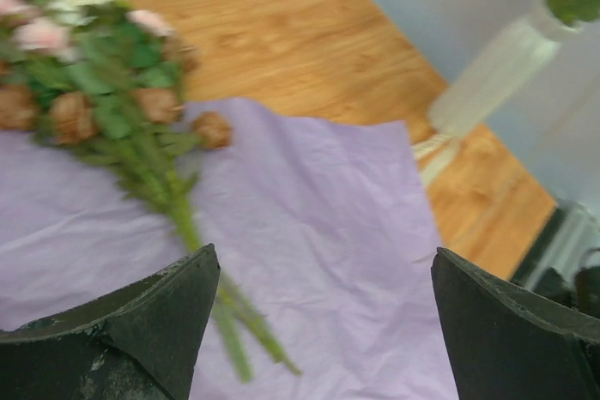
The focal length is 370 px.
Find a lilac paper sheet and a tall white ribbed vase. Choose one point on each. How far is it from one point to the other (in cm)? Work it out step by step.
Lilac paper sheet: pixel (315, 219), depth ~ 47.0 cm
Tall white ribbed vase: pixel (523, 49), depth ~ 50.5 cm
Gap in the image plane ~ 36.7 cm
Depth gap = 50.5 - 47.0 = 3.5 cm
Straight-line distance = sqrt(gap in the image plane**2 + depth gap**2) = sqrt(36.7**2 + 3.5**2) = 36.9 cm
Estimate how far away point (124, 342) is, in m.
0.079
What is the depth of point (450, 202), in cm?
59.5
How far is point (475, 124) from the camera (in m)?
0.625
